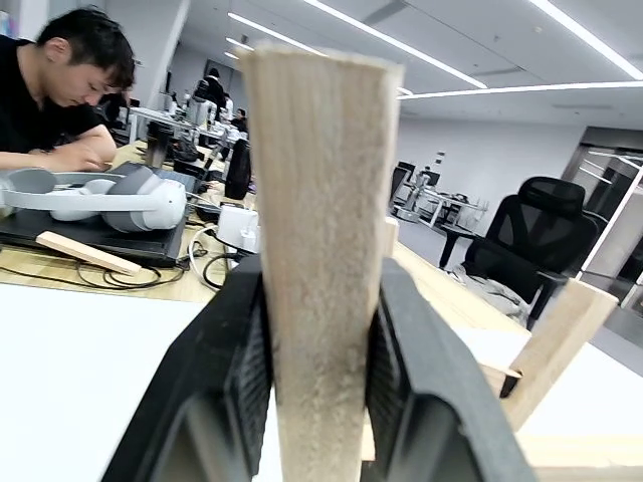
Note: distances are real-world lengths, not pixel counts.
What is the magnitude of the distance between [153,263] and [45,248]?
155 mm

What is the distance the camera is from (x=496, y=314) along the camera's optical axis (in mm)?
844

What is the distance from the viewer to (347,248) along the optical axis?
0.060 metres

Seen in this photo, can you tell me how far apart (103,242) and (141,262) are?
65 mm

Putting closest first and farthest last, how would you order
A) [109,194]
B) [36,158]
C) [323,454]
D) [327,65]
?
1. [327,65]
2. [323,454]
3. [109,194]
4. [36,158]

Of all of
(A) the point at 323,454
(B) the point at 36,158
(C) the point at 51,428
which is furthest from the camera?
(B) the point at 36,158

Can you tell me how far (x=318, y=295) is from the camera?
0.206 ft

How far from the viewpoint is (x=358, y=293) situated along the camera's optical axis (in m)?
0.063

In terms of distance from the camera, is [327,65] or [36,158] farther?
[36,158]

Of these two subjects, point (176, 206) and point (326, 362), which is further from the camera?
point (176, 206)

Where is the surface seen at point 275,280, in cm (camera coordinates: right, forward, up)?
(-0.9, 6.2, -0.6)

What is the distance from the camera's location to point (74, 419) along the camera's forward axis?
10.40 inches

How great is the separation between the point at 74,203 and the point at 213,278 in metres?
0.249

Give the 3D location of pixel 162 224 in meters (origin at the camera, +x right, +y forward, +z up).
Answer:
(-0.285, 0.549, 0.046)

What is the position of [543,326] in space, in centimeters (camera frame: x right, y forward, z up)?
(18.6, 25.4, -6.4)

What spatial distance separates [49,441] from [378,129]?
0.344m

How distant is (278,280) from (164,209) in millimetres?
554

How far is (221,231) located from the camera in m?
0.603

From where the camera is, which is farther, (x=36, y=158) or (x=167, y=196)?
(x=36, y=158)

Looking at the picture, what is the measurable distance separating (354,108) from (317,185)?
14 mm

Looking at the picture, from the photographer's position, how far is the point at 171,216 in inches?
21.64

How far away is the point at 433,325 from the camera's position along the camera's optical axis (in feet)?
0.197

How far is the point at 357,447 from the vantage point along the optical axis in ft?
0.261
